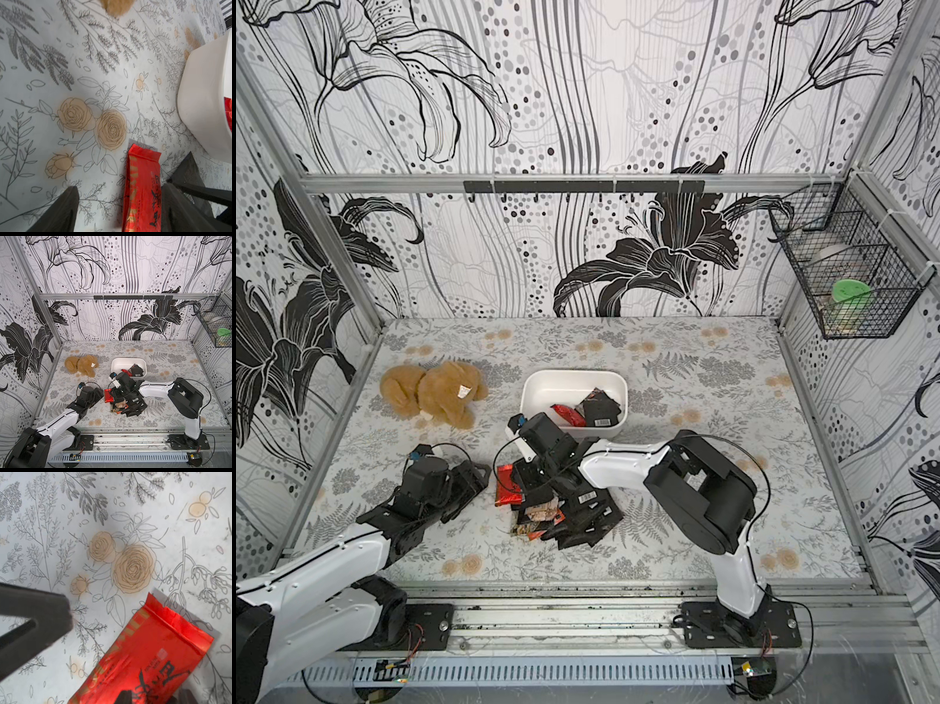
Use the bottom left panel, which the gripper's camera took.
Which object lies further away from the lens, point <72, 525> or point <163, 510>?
point <72, 525>
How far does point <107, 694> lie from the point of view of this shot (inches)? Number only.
4.6
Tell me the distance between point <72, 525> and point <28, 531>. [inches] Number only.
2.7
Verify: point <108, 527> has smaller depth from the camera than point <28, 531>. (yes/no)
Yes.
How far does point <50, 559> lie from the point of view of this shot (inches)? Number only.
8.3
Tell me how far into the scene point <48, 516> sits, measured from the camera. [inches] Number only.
9.0
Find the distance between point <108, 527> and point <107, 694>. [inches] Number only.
5.1
